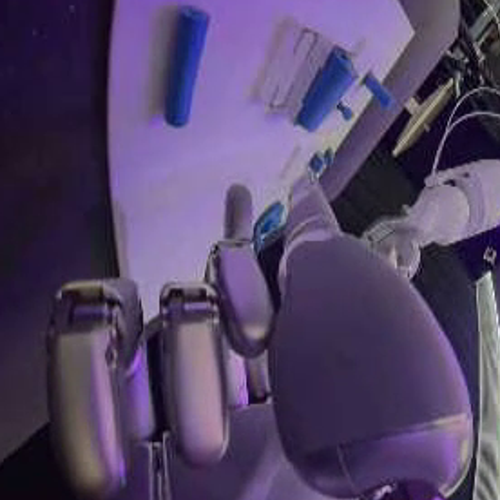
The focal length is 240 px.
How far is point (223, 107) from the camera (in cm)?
15.4
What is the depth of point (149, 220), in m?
0.174
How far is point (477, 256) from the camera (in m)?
2.588
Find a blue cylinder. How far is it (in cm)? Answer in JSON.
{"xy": [192, 24], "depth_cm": 8.1}
